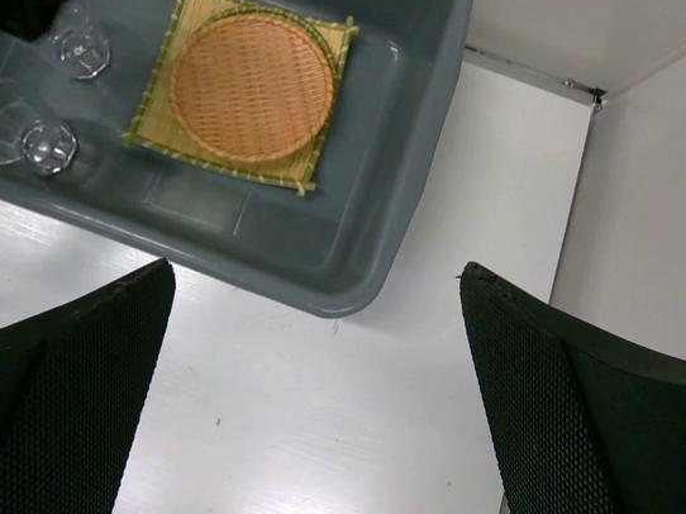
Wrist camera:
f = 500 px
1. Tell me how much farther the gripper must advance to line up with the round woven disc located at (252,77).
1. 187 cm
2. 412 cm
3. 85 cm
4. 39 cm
4
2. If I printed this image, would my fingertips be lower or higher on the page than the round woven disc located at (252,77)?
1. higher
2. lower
2
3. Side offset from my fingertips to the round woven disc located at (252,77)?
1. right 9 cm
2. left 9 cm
2
